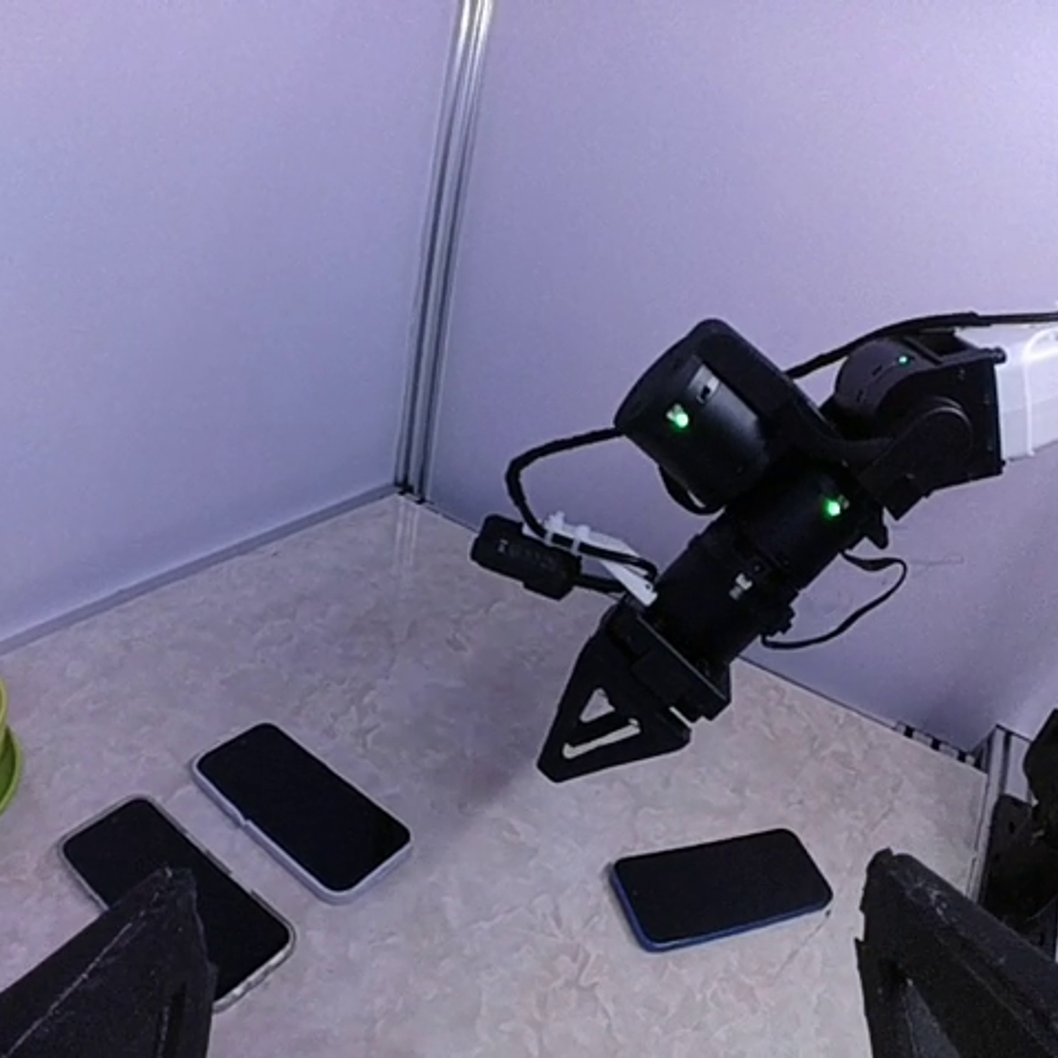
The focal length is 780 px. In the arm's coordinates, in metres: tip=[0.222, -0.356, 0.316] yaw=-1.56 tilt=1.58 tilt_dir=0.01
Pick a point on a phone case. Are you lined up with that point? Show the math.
Phone case: at (115, 805)
Where the gripper would land if lowered vertically: below the image
Offset right in the image ≈ -0.217 m
Offset up in the image ≈ 0.249 m
Image right, in the arm's axes = (cos(yaw), sin(yaw)) = (cos(-1.56), sin(-1.56)) = (0.011, -1.000)
Image up, in the arm's axes = (-sin(yaw), cos(yaw)) = (1.000, 0.011)
Move = offset right * image right + offset up * image up = -0.217 * (0.011, -1.000) + 0.249 * (1.000, 0.011) = (0.247, 0.220) m
Goal = tip + move = (0.222, -0.356) + (0.247, 0.220) = (0.469, -0.136) m
Distance to move = sqrt(0.247^2 + 0.220^2) = 0.331 m
Lined up (within 0.02 m)? 0.331 >= 0.02, so no
